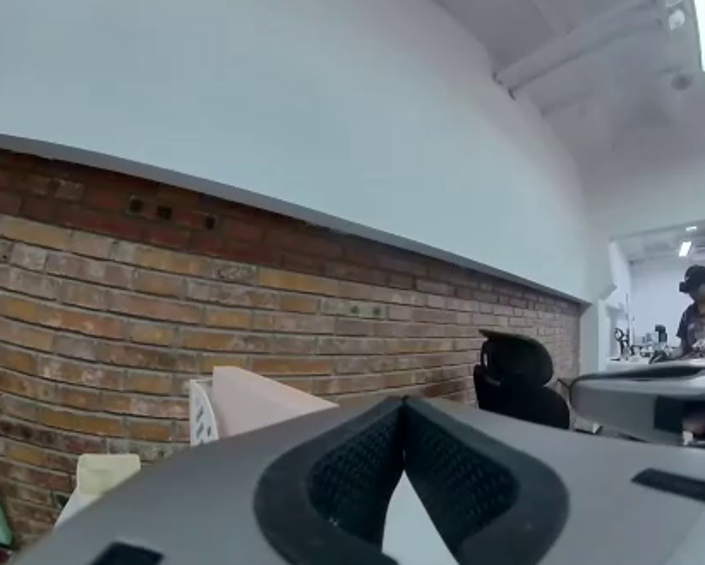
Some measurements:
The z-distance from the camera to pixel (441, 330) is 992 mm.
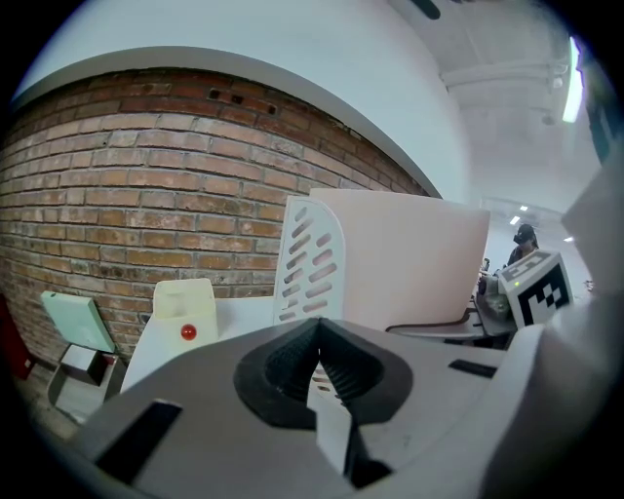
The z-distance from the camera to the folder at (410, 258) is 144 mm.
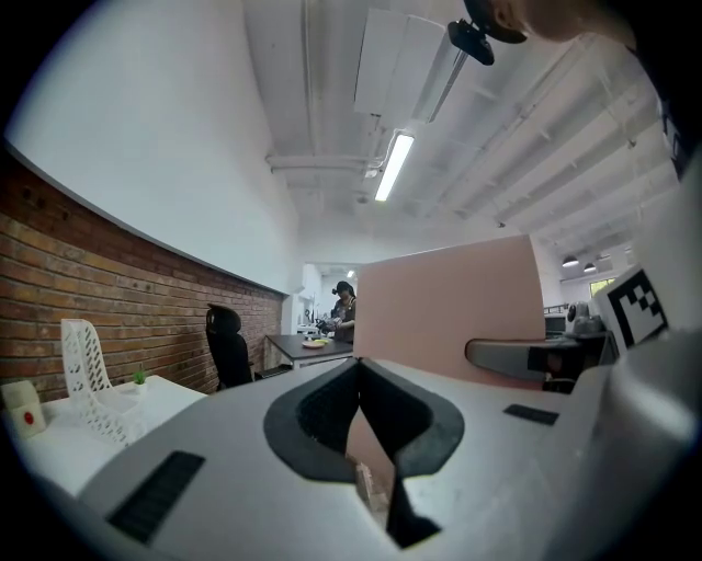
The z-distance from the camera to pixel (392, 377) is 81 mm.
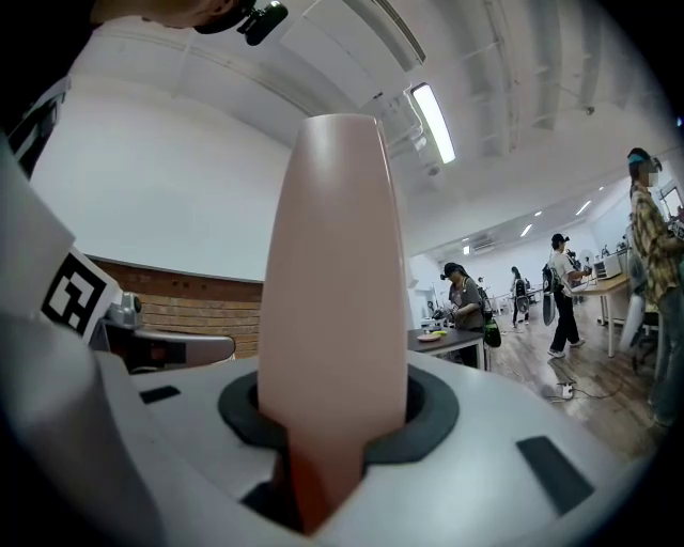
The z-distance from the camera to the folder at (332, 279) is 63 mm.
